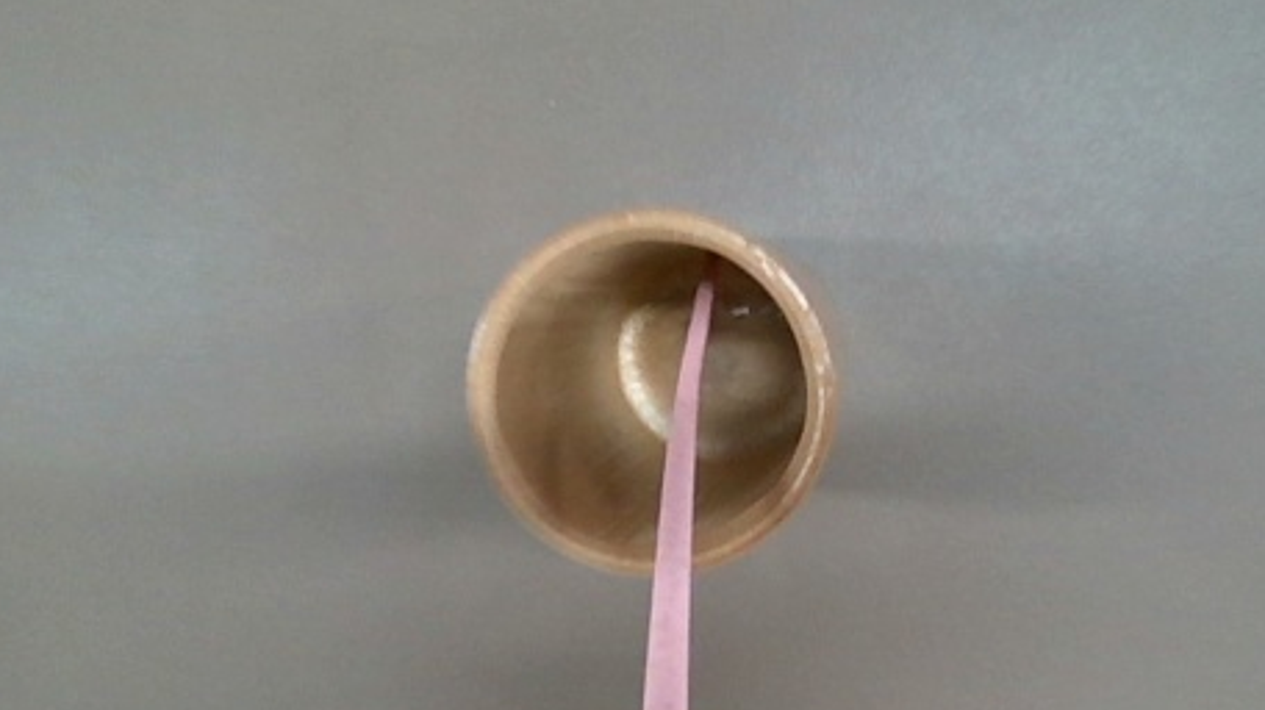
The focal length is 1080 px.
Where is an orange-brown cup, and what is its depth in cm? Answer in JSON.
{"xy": [575, 345], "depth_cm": 31.1}
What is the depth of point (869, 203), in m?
0.34
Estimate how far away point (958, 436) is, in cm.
35.3
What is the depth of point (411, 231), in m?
0.36
